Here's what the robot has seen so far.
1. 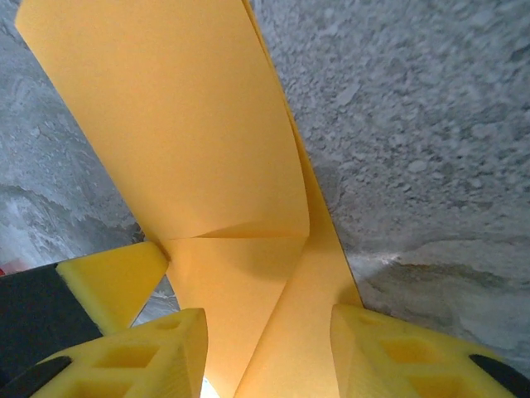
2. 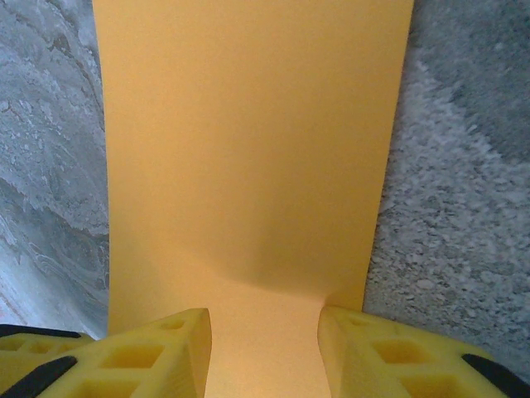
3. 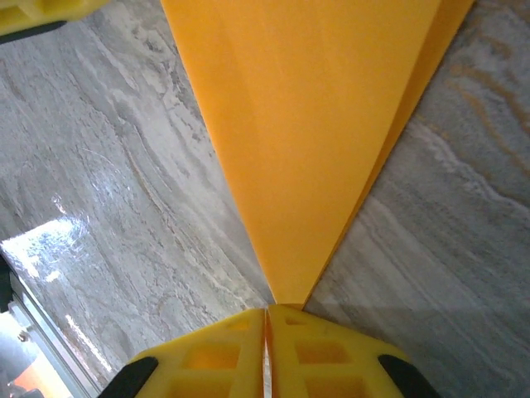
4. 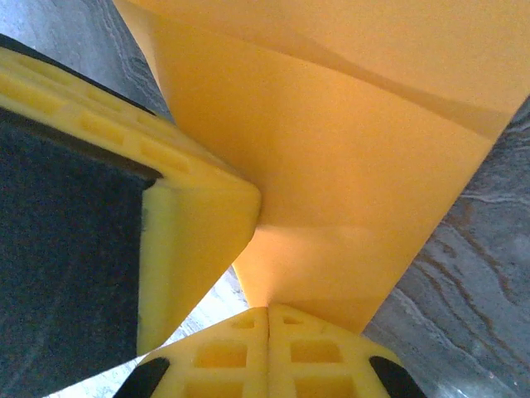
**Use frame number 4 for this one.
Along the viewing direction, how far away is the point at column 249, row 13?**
7.1 centimeters

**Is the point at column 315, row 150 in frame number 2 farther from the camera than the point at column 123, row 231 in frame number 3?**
no

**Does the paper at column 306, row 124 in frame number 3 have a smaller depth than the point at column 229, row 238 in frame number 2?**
yes

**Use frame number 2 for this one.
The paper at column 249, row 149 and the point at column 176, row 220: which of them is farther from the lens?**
the point at column 176, row 220

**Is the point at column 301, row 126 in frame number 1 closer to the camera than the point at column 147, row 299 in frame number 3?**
yes

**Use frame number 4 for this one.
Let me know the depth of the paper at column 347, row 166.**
6.7 centimeters

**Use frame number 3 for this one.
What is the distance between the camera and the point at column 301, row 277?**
8.1 centimeters

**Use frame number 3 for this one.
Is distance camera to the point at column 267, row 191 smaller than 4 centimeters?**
no

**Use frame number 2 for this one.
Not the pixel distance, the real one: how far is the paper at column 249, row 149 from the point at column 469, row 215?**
5.4 centimeters

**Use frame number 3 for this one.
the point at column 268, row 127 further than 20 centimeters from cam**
no

